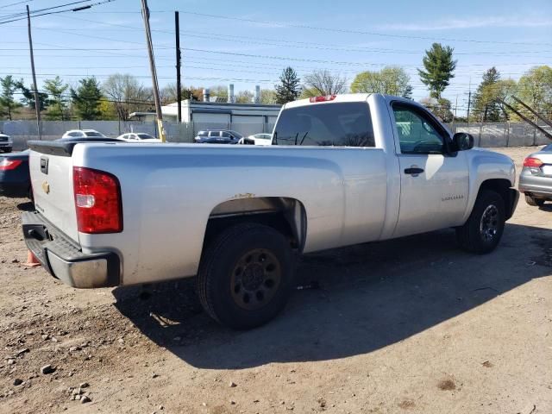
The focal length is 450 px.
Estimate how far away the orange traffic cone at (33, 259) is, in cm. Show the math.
Edges: (29, 250), (29, 267)
True size ≈ 16.1 cm
Size in pixels = 267 - 250 = 17 px
Depth = focal length × true size / size in pixels = 450 × 16.1 / 17 = 426.2 cm
